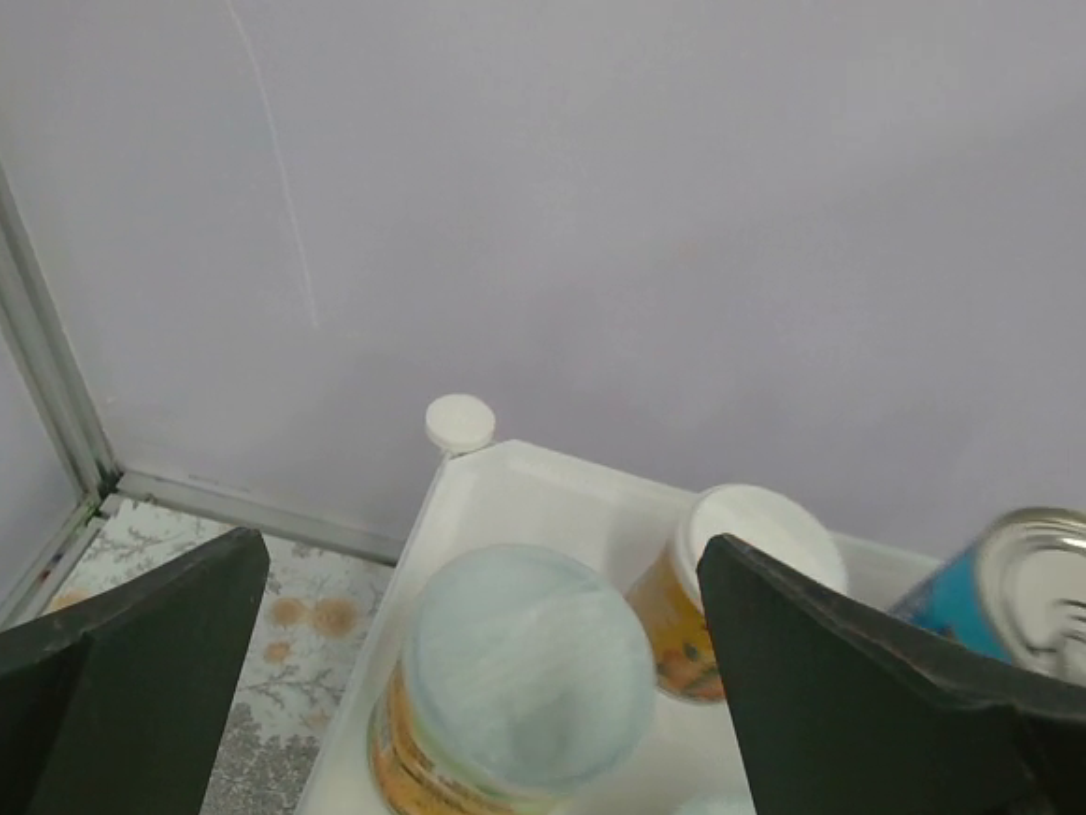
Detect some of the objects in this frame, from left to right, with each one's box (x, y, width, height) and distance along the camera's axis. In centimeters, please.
1. jar with white lid: [626, 484, 221, 219]; 27.7 cm
2. blue metal can: [892, 508, 194, 174]; 23.2 cm

